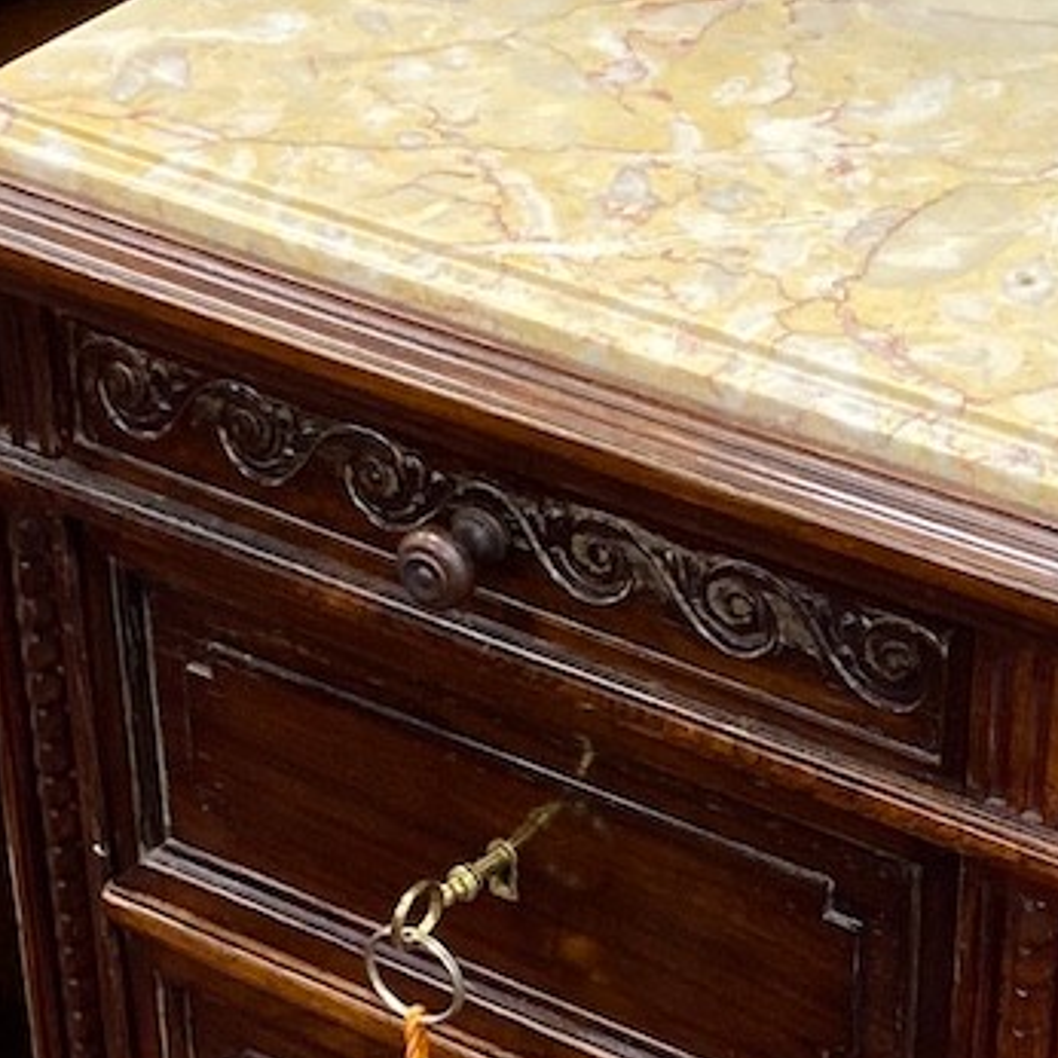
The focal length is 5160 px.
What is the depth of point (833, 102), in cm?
144.3
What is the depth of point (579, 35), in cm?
147.3
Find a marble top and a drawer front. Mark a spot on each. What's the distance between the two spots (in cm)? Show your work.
Marble top: at (897, 81), depth ≈ 145.4 cm
Drawer front: at (518, 554), depth ≈ 140.4 cm
Offset in the image plane ≈ 17.3 cm
Depth offset = 145.4 - 140.4 = 5.0 cm
Straight-line distance = sqrt(offset in the image plane^2 + depth offset^2) = sqrt(17.3^2 + 5.0^2) = 18.0 cm
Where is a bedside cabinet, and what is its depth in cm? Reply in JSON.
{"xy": [848, 924], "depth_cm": 142.1}
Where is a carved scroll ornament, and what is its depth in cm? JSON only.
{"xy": [530, 524], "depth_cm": 139.5}
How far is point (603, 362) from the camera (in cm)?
135.1
